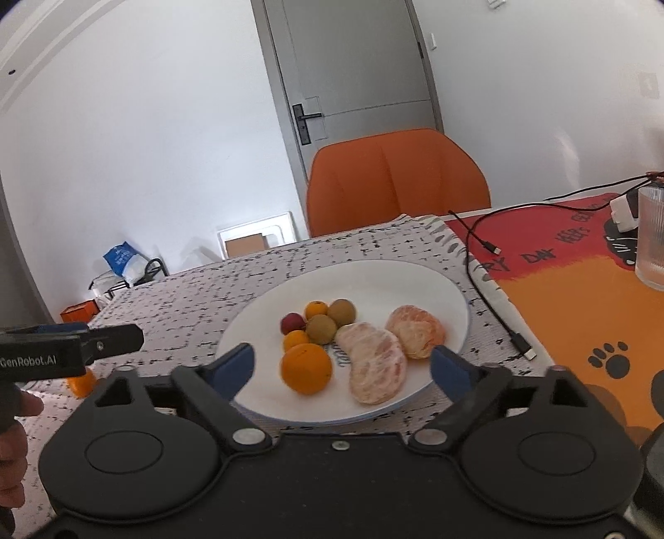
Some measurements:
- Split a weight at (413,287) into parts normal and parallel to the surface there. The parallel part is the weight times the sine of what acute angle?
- 40 degrees.
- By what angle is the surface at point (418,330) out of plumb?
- 65 degrees.
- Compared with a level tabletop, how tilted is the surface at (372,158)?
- 62 degrees.
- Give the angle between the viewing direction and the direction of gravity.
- 66 degrees.
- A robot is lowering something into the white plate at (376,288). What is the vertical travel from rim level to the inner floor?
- 0.035 meters.
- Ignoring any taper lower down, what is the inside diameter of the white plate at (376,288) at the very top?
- 0.191 meters.
